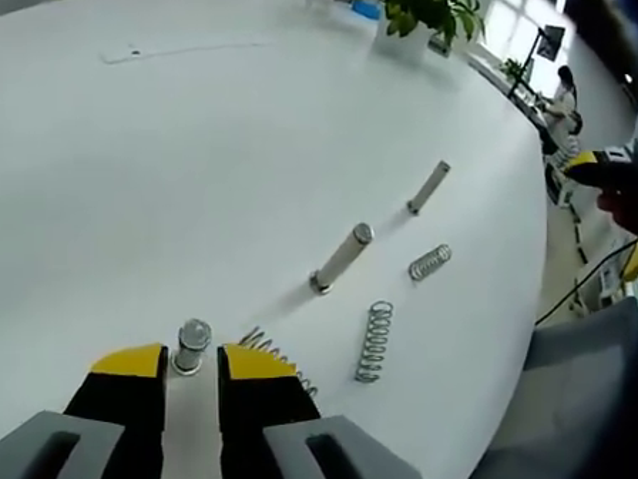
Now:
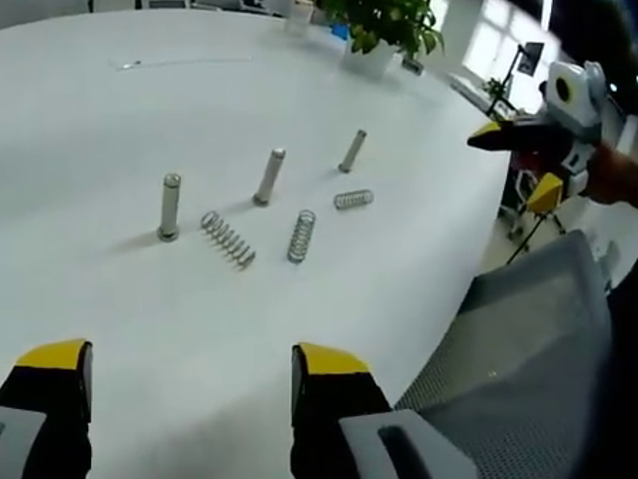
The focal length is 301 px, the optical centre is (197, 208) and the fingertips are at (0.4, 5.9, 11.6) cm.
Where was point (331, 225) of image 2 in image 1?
[407, 308]
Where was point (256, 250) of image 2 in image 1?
[312, 375]
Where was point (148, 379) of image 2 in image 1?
out of view
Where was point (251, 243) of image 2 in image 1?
[307, 363]
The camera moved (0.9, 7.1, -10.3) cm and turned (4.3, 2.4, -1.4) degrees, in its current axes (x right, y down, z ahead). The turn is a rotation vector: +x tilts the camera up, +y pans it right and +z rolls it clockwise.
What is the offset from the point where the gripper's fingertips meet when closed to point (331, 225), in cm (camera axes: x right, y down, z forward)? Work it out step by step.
Match in image 1: (407, 308)
Lens distortion: too large to triangulate
Depth by eye ≈ 27.0 cm
Right of the camera ≈ 12.9 cm
Down from the camera ≈ 1.6 cm
From the fingertips = (right, down, depth) − fingertips = (12.9, 1.6, 27.0) − (0.4, 5.9, 11.6) = (12.5, -4.3, 15.4) cm
Would the fingertips close on that exact spot? no
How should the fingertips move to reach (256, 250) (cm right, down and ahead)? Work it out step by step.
Match in image 1: (312, 375)
Lens distortion: too large to triangulate
Depth by eye ≈ 24.0 cm
Right of the camera = (x − centre x) × depth / focal length = (256 − 197) × 24.0 / 301 = 4.7 cm
Down from the camera = (y − centre y) × depth / focal length = (250 − 208) × 24.0 / 301 = 3.3 cm
From the fingertips = (right, down, depth) − fingertips = (4.7, 3.3, 24.0) − (0.4, 5.9, 11.6) = (4.3, -2.6, 12.4) cm
Would the fingertips close on that exact spot? no
